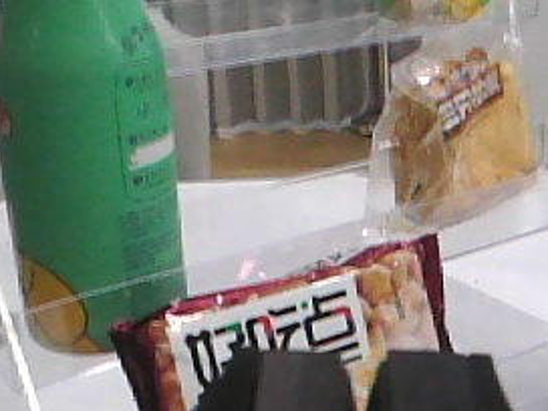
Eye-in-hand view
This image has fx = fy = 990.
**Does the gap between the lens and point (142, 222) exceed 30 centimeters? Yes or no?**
yes

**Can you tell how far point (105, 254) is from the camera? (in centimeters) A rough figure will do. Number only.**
38

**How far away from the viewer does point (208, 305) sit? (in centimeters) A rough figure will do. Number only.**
37

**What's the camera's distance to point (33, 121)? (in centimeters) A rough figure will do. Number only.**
37

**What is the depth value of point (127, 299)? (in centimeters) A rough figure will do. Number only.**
38

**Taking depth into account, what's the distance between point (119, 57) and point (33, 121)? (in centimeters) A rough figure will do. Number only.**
4

